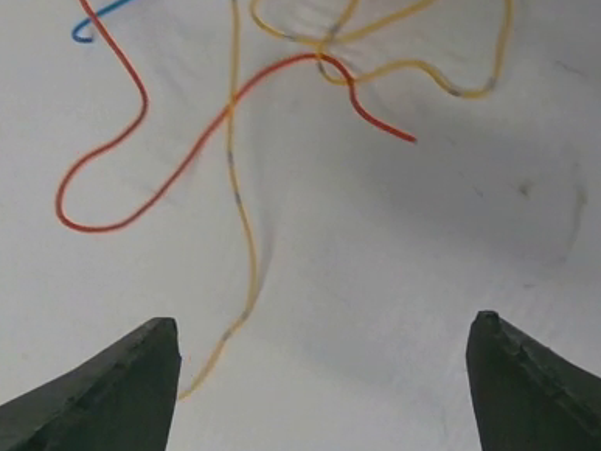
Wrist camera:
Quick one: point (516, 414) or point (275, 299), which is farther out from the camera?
Point (275, 299)
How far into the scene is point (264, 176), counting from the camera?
Around 22.4 cm
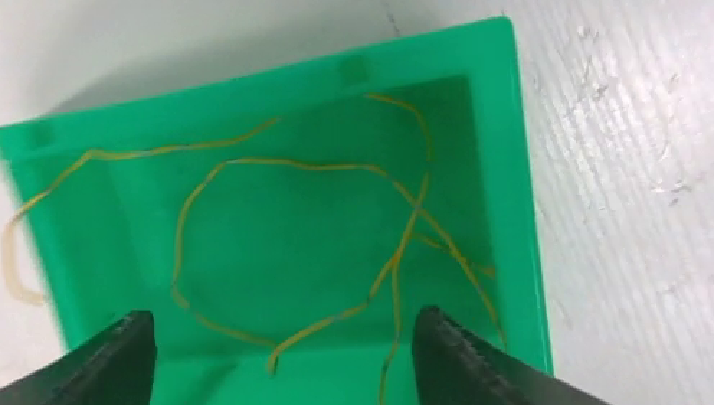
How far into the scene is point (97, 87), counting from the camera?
Around 24.6 cm
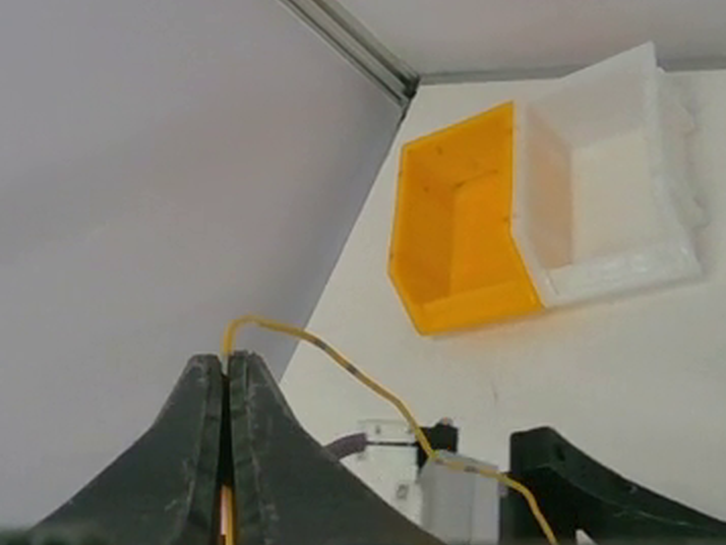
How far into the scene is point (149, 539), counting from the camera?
Around 7.0 cm
